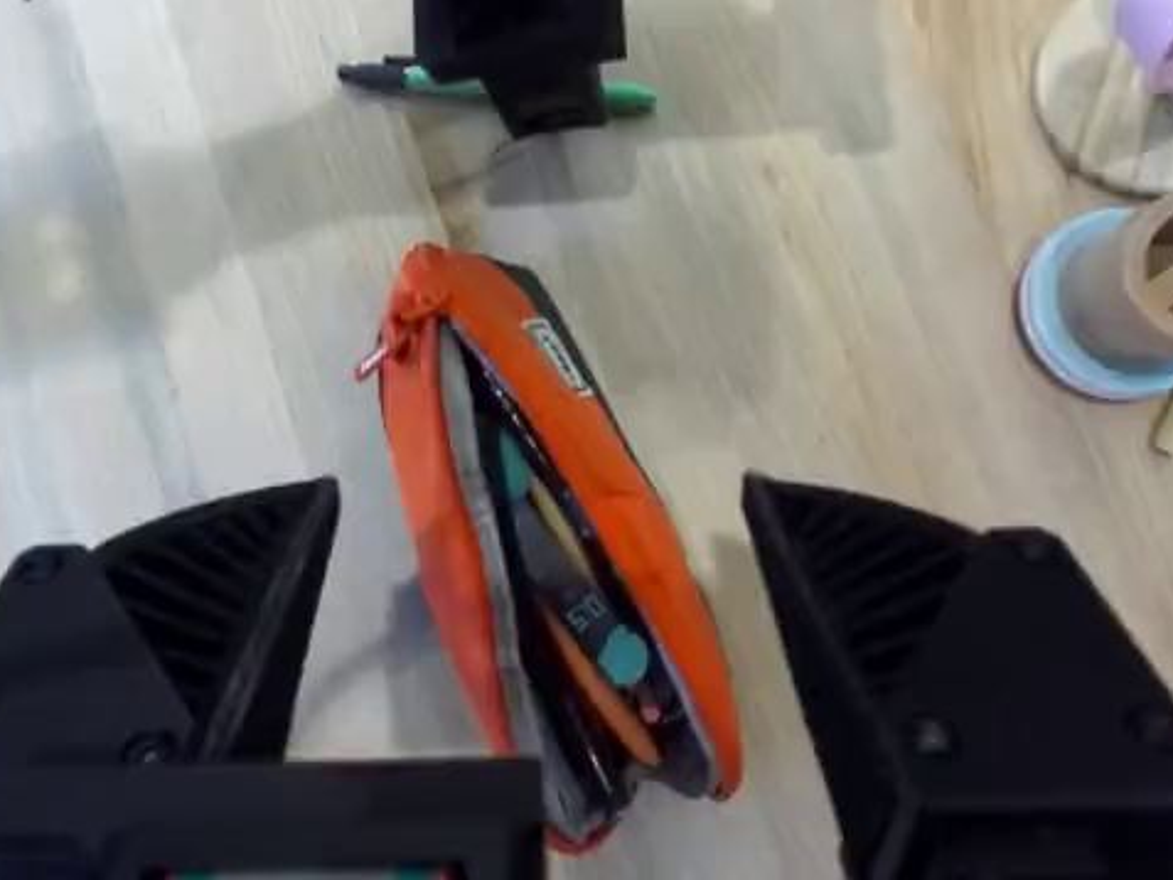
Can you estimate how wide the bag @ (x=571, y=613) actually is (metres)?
about 0.089 m
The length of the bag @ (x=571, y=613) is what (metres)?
about 0.214 m
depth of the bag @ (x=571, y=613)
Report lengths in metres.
about 0.346 m
